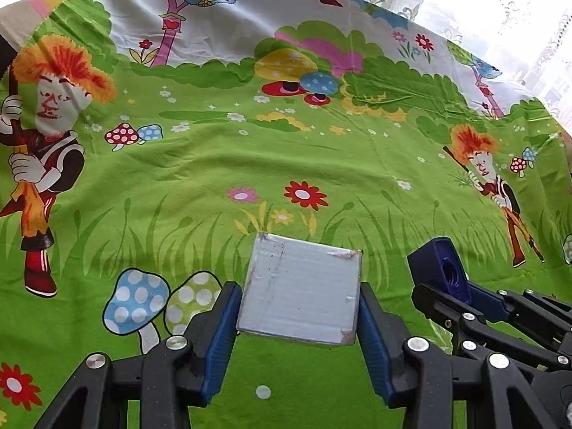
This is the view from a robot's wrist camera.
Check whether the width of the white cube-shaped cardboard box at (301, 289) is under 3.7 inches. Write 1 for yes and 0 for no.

1

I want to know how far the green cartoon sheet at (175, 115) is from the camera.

11.3 inches from the camera.

